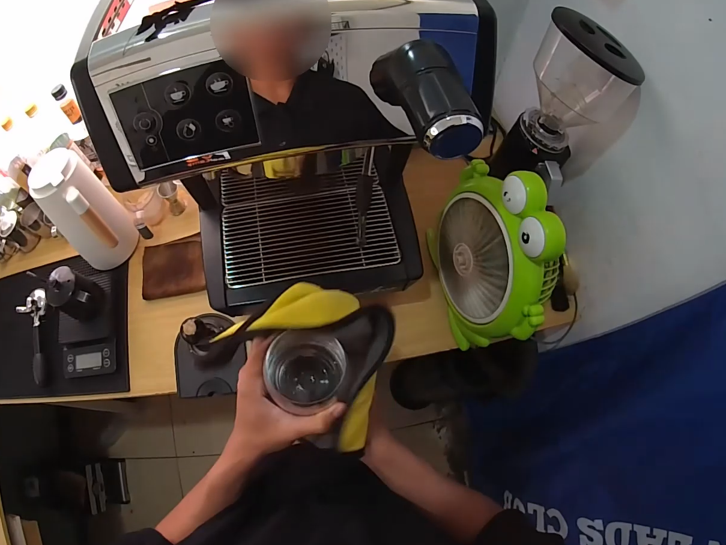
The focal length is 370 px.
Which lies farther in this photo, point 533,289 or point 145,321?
point 145,321

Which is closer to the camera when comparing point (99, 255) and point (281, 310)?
point (281, 310)

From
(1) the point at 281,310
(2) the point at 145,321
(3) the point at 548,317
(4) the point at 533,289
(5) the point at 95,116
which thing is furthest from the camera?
(3) the point at 548,317

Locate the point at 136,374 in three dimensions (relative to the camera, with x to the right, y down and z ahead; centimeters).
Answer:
(-39.2, 17.6, 53.9)

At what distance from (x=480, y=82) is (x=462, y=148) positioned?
0.079 metres

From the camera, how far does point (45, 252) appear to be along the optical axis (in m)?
0.587

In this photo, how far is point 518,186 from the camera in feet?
1.375

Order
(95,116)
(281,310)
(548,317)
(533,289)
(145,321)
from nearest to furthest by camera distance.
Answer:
(95,116) → (281,310) → (533,289) → (145,321) → (548,317)

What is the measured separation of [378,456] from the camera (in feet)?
1.154

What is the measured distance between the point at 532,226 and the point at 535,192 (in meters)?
0.049

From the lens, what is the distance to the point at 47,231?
59.4 centimetres

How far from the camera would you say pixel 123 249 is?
1.960 feet

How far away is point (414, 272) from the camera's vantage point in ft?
1.718

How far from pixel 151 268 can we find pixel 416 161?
579 millimetres

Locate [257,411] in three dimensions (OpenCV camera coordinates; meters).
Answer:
(-0.098, 0.133, 0.325)

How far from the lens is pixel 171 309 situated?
0.590 m

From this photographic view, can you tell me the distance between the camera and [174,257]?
61.8cm

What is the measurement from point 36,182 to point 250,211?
14.19 inches

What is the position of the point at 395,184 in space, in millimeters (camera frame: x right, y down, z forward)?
(51, -133, 551)

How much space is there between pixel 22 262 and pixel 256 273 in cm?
62.3

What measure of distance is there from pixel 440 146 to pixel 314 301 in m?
0.150

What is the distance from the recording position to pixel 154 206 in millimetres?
612
